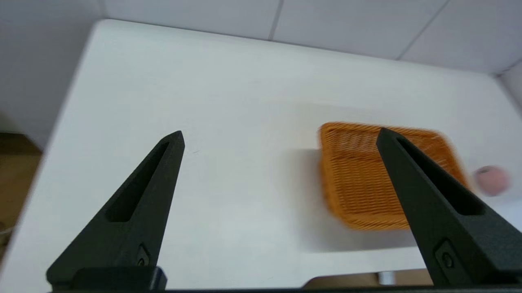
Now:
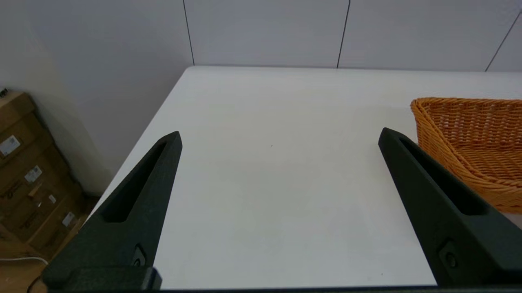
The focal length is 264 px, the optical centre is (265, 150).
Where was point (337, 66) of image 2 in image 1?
[269, 38]
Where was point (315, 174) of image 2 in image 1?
[231, 184]
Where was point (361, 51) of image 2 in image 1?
[296, 29]
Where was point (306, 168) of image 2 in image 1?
[223, 178]
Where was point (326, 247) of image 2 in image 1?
[231, 255]
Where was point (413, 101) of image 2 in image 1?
[323, 125]
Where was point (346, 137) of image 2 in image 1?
[264, 140]
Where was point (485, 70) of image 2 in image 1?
[402, 59]
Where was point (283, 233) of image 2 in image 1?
[198, 246]
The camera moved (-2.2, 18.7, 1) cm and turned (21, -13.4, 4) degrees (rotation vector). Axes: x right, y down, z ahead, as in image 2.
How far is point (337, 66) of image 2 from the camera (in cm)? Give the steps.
In image 1: (269, 38)
Lens distortion: small
With the camera's turn undone = (269, 38) rotated by (-21, 13.4, -4) degrees = (326, 137)
Disparity in y = 137 - 66 = 71 px
Pixels from centre = 137 - 150 = -13 px
Depth = (focal length * move down - pixels from centre * move ahead) / disparity = (264 * 18.7 - (-13) * 1) / 71 = (4936.8 - (-13)) / 71 = 4949.8 / 71 = 69.7 cm
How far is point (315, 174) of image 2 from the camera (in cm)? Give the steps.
In image 1: (231, 184)
Lens distortion: small
With the camera's turn undone = (231, 184) rotated by (-21, 13.4, -4) degrees = (300, 293)
Disparity in y = 293 - 174 = 119 px
Pixels from centre = 293 - 150 = 143 px
Depth = (focal length * move down - pixels from centre * move ahead) / disparity = (264 * 18.7 - 143 * 1) / 119 = (4936.8 - 143) / 119 = 4793.8 / 119 = 40.3 cm
